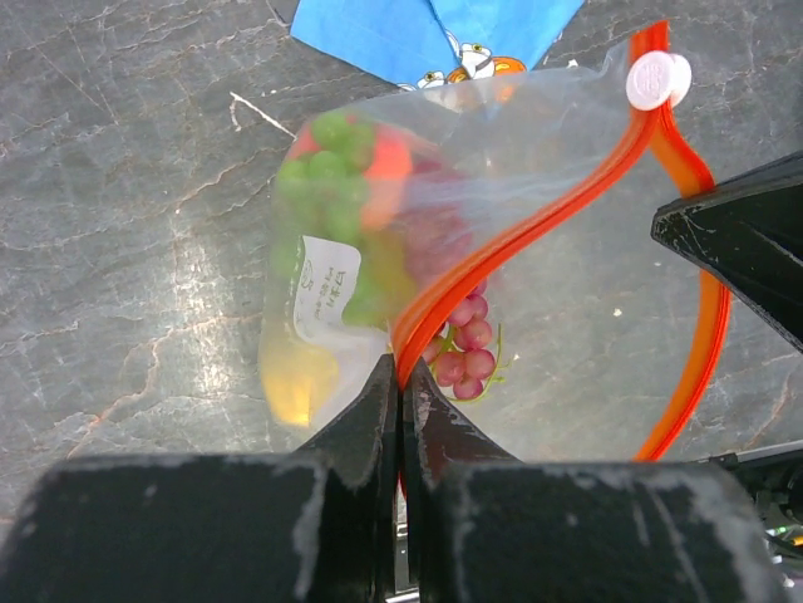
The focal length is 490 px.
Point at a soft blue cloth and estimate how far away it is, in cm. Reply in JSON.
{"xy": [397, 40], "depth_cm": 34.3}
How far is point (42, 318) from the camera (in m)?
0.317
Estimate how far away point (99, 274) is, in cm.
32.1
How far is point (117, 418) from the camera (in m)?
0.335
